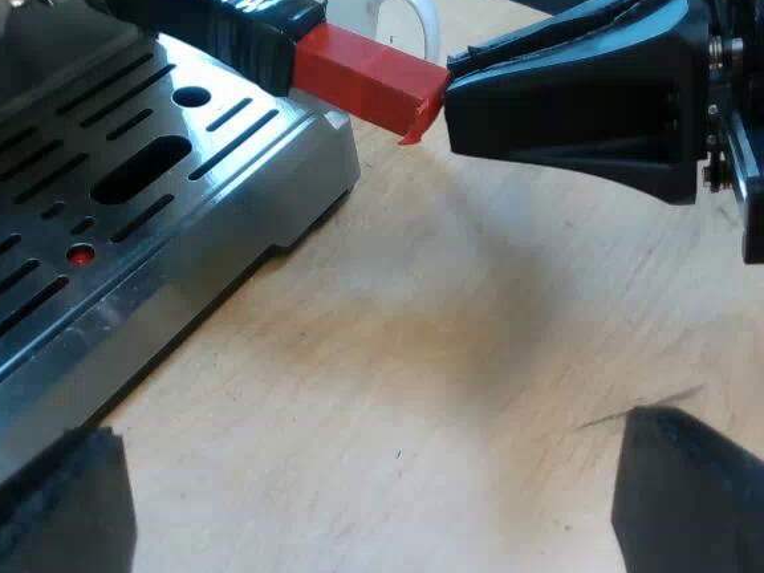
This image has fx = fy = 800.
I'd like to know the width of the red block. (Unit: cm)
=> Close to 2.4 cm.
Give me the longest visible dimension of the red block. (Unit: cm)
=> Roughly 4.6 cm at its longest.
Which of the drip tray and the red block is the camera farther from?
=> It's the drip tray.
